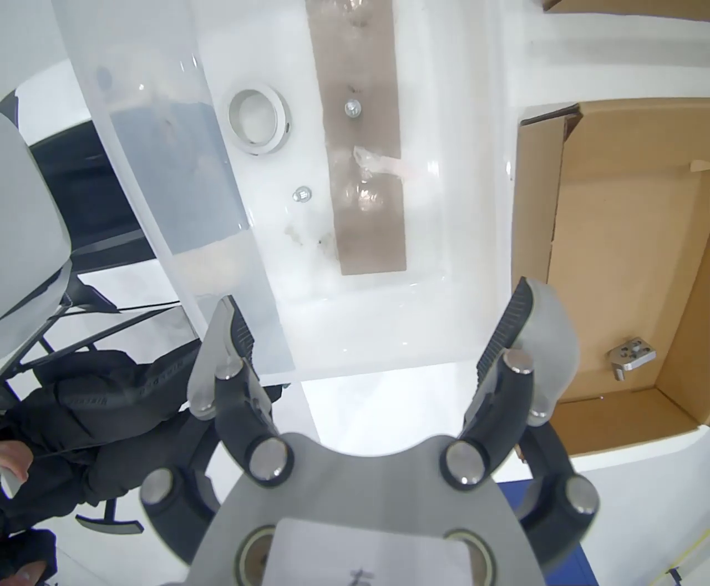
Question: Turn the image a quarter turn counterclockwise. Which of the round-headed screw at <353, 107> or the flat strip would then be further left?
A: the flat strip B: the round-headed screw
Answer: B

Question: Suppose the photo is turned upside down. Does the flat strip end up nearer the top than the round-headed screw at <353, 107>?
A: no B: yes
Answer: B

